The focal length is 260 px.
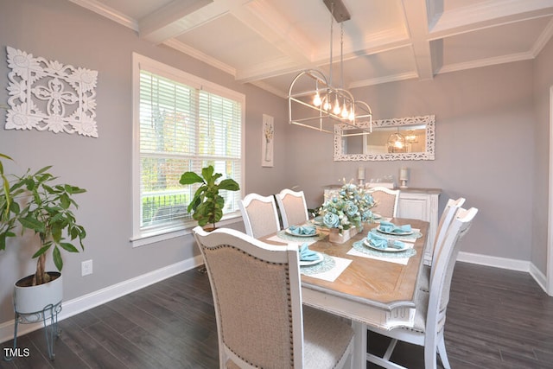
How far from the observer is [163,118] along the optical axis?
2896 mm

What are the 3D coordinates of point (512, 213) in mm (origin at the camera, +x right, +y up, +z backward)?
(2988, -371, -3256)

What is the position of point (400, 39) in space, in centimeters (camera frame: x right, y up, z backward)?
(124, 146, -258)

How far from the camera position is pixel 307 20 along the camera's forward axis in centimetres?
251

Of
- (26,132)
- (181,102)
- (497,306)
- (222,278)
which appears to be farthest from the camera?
(181,102)

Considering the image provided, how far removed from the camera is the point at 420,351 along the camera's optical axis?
71.5 inches

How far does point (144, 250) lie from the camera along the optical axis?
2760 millimetres

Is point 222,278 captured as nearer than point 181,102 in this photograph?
Yes

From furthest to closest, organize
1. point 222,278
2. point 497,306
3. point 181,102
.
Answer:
point 181,102, point 497,306, point 222,278

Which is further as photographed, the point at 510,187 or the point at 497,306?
the point at 510,187

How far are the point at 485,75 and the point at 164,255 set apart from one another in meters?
4.61

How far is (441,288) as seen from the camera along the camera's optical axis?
4.22ft

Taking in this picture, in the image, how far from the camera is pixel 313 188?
4.74 metres

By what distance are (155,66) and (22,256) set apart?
6.80ft

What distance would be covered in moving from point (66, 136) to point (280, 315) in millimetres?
2324

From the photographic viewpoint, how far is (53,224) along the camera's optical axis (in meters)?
1.78

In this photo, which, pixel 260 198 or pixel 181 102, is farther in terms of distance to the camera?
pixel 181 102

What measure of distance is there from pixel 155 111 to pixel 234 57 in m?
1.25

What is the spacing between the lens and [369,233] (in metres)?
1.85

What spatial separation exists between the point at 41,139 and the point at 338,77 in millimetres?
3554

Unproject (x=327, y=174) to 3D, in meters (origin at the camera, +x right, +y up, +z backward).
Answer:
(0.90, 0.18, -4.57)

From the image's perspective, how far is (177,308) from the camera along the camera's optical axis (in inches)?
91.8

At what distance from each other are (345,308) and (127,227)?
2349mm
